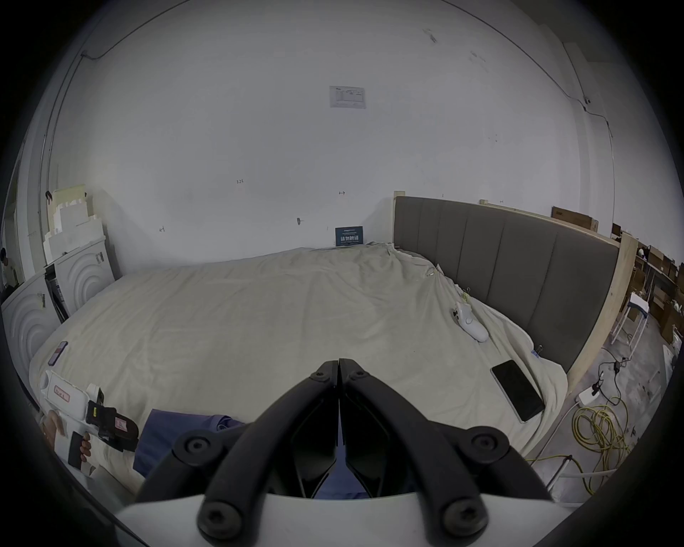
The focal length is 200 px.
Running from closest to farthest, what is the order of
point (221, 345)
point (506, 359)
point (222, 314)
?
point (506, 359) → point (221, 345) → point (222, 314)

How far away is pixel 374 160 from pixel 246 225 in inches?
34.60

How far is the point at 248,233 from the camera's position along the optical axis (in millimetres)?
1136

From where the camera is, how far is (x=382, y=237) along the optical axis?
130.5cm

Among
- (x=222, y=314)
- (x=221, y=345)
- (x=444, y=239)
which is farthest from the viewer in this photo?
(x=444, y=239)

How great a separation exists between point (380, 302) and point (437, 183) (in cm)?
110.2

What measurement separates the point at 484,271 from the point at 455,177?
1084mm

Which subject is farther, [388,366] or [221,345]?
[221,345]

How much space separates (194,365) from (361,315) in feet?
1.476

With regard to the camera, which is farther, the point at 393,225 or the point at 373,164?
the point at 393,225

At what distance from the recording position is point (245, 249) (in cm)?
116.6

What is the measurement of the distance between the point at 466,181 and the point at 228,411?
178.4 centimetres

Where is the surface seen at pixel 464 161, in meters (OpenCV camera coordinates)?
(0.910, -0.843, 1.186)

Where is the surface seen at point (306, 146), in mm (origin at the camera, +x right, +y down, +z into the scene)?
(-209, -741, 1012)

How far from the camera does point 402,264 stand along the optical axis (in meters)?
0.830

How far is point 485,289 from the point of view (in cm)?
49.8

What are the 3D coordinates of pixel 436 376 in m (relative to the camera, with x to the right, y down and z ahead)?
(0.188, 0.204, 0.343)

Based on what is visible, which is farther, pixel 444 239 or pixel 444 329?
pixel 444 239

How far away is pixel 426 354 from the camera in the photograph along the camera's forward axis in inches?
15.78

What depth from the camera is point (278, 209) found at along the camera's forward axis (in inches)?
44.27

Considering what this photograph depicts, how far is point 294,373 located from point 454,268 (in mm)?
605

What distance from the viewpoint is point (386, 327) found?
1.609 ft

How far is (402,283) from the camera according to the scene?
68.5 cm
